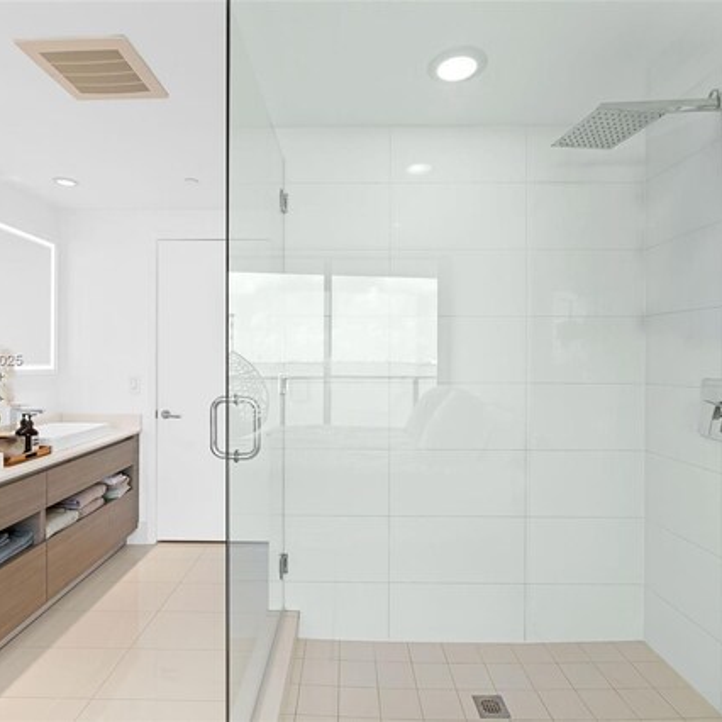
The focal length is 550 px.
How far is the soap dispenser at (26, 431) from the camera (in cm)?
269.4
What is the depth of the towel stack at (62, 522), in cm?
285.9
